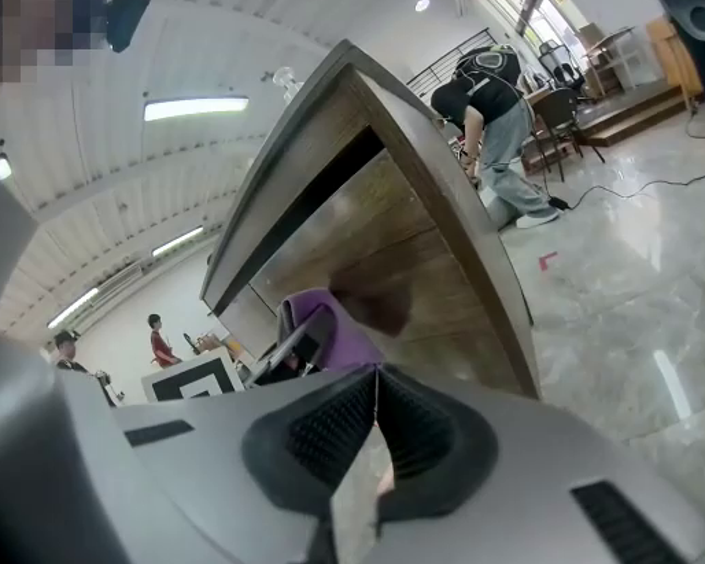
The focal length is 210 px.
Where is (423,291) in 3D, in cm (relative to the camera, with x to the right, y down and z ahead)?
(7.5, 1.1, 21.2)

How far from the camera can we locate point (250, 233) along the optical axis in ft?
0.989

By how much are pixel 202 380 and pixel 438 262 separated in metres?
0.211

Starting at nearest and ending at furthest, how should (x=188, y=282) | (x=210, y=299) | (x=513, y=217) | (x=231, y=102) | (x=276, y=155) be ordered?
(x=276, y=155) → (x=210, y=299) → (x=513, y=217) → (x=231, y=102) → (x=188, y=282)

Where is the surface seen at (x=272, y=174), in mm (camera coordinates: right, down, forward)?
(-96, -122, 218)

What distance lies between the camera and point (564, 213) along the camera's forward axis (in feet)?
2.744

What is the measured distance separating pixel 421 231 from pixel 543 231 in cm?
126.7

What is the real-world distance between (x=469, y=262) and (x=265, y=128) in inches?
165.91

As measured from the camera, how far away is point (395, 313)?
0.251m

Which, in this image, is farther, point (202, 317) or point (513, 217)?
point (202, 317)

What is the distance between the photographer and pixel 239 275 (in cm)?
40.1

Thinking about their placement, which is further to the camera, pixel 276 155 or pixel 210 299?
pixel 210 299

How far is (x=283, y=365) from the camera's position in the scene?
0.174 metres

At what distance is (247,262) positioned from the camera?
1.164ft

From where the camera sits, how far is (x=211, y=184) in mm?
3434

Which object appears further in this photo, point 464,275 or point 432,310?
point 432,310

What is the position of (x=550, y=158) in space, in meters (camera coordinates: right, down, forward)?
(2.051, -1.266, 1.364)

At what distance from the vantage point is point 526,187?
91.1 cm

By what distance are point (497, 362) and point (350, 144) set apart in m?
0.296

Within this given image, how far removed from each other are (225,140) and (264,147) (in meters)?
3.743

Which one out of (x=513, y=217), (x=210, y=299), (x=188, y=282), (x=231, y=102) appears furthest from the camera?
(x=188, y=282)

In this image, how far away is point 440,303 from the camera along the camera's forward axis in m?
0.210

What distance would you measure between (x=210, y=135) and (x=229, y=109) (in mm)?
857
